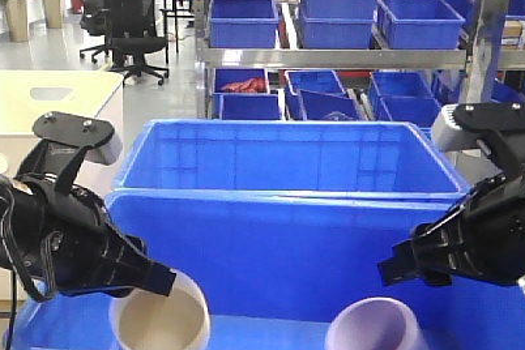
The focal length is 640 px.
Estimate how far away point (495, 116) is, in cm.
43.4
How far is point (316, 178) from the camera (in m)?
1.05
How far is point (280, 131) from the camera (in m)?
1.03
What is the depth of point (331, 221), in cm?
72.0
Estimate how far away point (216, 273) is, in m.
0.77
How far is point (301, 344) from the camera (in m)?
0.74
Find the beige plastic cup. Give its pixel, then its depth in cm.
(161, 324), 60.1 cm
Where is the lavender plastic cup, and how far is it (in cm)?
(363, 329), 60.6 cm
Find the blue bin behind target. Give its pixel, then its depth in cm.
(167, 154), 105.3 cm
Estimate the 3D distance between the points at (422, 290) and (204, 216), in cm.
26.9
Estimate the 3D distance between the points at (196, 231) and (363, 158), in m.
0.41
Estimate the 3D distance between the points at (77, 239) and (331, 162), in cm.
68.0
